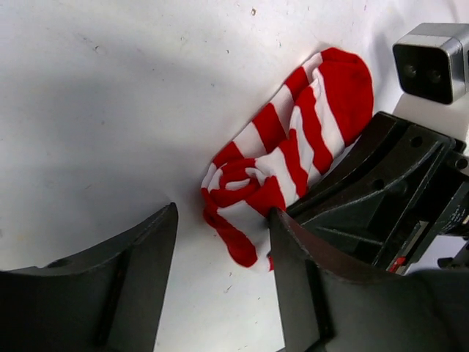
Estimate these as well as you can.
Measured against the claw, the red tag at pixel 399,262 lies right.
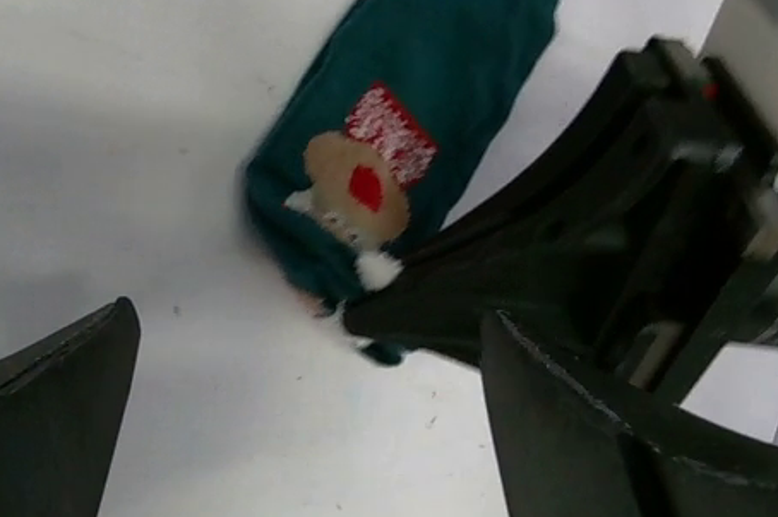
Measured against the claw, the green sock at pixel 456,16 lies right.
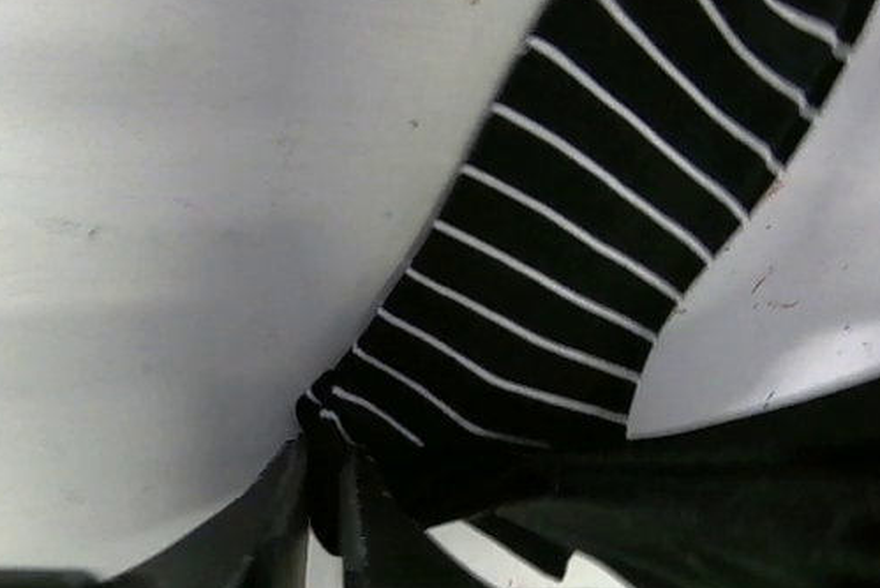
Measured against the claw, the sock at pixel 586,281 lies right.
